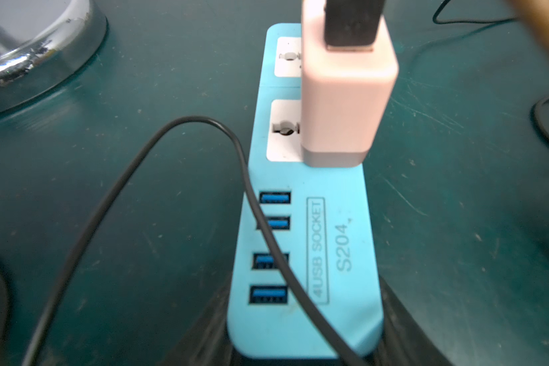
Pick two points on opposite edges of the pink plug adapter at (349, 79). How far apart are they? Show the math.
Physical size ~ 2.5 cm
Opposite edges: (301, 79), (395, 80)
Apparent size = sqrt((395 - 301)**2 + (80 - 79)**2) = 94 px
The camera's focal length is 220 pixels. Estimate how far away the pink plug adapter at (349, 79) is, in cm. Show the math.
Depth = focal length * physical size / apparent size = 220 * 2.5 / 94 = 5.9 cm
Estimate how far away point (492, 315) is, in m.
0.09
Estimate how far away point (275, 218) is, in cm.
8.0
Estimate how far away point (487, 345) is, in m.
0.09
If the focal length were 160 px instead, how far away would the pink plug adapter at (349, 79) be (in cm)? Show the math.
Depth = focal length * physical size / apparent size = 160 * 2.5 / 94 = 4.3 cm
